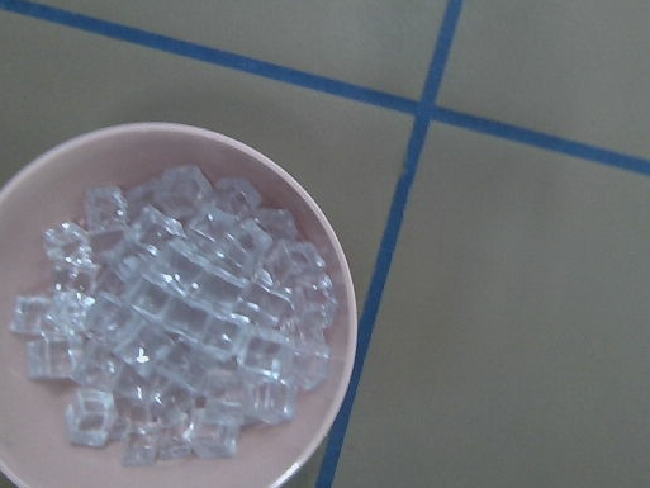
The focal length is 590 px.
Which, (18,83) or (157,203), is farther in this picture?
(18,83)

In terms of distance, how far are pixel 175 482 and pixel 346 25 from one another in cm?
29.9

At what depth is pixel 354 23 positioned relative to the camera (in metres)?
0.388

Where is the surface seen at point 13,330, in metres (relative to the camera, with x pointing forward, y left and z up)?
(0.333, 0.174, -0.048)

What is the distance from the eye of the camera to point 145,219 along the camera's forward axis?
0.339m

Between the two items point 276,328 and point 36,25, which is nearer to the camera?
point 276,328

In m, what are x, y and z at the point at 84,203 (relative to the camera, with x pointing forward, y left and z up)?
(0.342, 0.138, 0.023)

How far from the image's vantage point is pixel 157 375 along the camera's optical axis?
337 mm

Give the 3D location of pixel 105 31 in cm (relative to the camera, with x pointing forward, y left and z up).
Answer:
(39.4, 14.6, 14.2)

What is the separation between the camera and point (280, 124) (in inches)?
15.28

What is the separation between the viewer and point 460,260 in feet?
1.254

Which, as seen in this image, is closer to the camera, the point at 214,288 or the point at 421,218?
the point at 214,288

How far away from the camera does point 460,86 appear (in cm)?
38.4

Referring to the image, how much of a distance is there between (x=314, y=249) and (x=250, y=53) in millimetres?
148

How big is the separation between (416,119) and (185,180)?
0.155 meters

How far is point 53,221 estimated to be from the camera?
0.338 metres

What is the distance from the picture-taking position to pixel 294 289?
33.4 cm

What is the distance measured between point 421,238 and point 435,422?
120mm

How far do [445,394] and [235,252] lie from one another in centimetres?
16.7

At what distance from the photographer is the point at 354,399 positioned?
0.383 m

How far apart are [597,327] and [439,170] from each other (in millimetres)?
146
